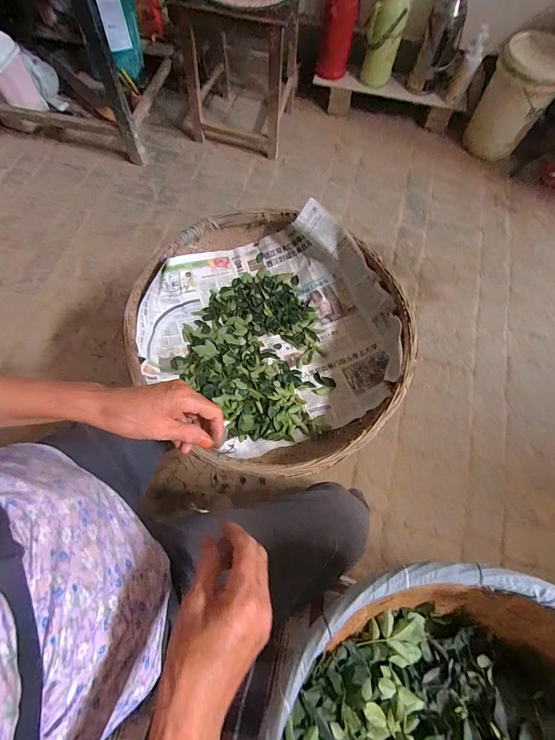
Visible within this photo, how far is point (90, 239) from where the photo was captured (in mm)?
1352

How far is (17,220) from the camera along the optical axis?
4.404ft

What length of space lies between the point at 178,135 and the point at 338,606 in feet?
6.215

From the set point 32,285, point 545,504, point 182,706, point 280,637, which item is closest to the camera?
point 182,706

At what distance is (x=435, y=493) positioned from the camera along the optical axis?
3.568 feet

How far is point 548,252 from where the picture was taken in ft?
4.807

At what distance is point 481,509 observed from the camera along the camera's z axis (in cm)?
104.6

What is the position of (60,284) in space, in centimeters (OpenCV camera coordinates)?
(-90.3, -35.0, 129.5)

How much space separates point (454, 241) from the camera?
145.2 cm

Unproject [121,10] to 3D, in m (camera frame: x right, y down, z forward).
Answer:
(-0.618, -1.414, 1.268)

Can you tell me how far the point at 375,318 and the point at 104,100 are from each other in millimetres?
1620

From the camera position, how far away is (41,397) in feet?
0.935

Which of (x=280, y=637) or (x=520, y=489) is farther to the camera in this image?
(x=520, y=489)

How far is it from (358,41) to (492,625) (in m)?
2.062

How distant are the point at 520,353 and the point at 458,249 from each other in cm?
50.9

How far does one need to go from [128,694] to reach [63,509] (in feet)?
0.650

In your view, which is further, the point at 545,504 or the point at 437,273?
the point at 437,273

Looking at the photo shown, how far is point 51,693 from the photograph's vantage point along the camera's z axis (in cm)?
23.3

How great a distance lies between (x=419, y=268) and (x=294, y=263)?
2.699ft

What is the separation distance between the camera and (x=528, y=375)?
126.2 cm

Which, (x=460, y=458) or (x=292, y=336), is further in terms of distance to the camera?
(x=460, y=458)

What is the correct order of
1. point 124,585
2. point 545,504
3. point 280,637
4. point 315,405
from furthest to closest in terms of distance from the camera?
point 545,504, point 315,405, point 280,637, point 124,585

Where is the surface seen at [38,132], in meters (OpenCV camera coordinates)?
(-1.083, -1.068, 1.420)
